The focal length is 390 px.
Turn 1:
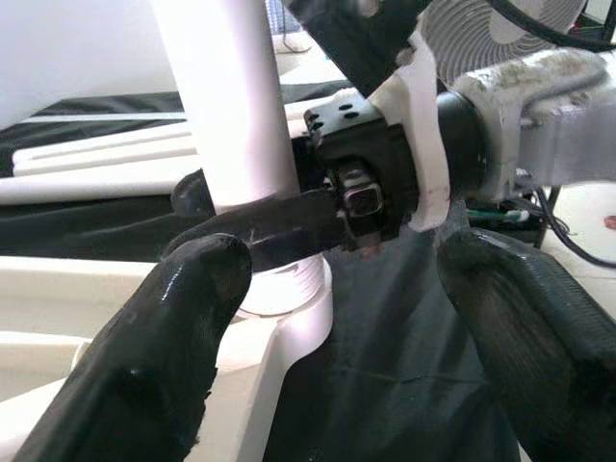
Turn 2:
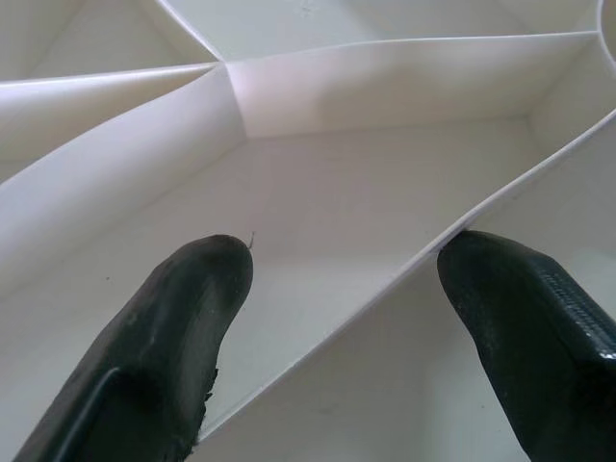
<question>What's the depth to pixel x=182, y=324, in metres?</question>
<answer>0.065</answer>
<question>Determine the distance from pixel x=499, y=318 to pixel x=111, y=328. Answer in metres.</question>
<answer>0.071</answer>
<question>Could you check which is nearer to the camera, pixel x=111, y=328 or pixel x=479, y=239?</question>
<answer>pixel x=111, y=328</answer>
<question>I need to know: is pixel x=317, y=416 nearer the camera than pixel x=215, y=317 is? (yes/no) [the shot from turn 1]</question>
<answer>No.</answer>
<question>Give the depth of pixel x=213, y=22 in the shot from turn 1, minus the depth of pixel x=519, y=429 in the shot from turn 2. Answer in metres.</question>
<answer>0.060</answer>
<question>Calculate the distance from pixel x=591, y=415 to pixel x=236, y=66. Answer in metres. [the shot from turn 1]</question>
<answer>0.135</answer>
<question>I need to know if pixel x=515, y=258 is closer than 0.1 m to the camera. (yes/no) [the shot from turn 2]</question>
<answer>Yes.</answer>
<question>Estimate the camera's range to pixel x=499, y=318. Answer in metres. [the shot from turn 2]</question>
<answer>0.077</answer>
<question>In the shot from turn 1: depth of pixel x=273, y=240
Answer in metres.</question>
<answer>0.146</answer>
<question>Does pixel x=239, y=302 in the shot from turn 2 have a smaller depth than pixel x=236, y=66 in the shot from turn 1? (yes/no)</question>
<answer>Yes.</answer>
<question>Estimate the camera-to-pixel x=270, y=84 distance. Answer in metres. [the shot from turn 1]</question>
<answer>0.145</answer>
